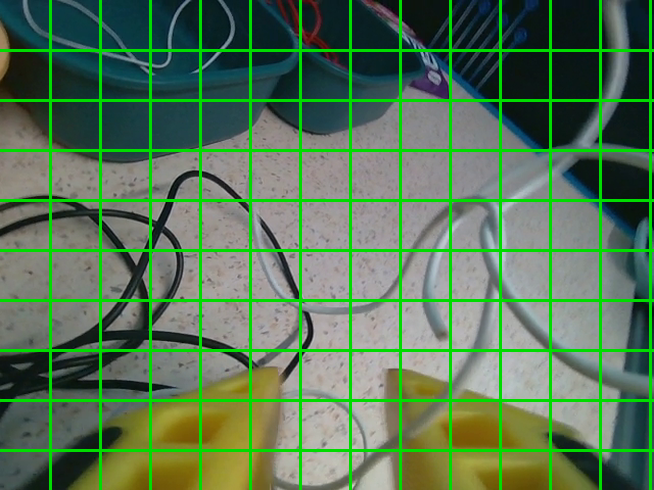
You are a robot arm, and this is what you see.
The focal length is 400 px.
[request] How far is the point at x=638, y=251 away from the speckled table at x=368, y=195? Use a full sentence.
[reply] The actual distance between the point at x=638, y=251 and the speckled table at x=368, y=195 is close to 36.0 cm.
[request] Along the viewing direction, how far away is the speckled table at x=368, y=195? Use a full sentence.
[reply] The distance from the camera to the speckled table at x=368, y=195 is 31.5 cm.
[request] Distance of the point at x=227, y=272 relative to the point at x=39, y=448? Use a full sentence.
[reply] The point at x=39, y=448 and the point at x=227, y=272 sit about 10.4 cm from each other.
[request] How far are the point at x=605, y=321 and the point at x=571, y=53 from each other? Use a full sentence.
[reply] The point at x=605, y=321 and the point at x=571, y=53 sit about 40.9 cm from each other.
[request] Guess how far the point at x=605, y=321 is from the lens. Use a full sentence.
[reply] The range from the camera to the point at x=605, y=321 is 36.3 cm.
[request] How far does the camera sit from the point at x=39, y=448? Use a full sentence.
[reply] Along the camera's viewing axis, the point at x=39, y=448 is 13.4 cm out.
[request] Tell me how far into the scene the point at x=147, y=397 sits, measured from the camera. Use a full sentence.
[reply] The estimated depth of the point at x=147, y=397 from the camera is 15.8 cm.
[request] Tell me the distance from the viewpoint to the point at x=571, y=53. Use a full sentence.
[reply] The point at x=571, y=53 appears at a camera distance of 56.2 cm.
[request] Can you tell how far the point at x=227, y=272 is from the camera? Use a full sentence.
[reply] From the viewpoint of this photo, the point at x=227, y=272 is 21.2 cm away.
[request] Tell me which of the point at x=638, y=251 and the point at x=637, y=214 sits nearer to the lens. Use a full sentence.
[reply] Between the point at x=637, y=214 and the point at x=638, y=251, the nearer to the camera turns out to be the point at x=638, y=251.
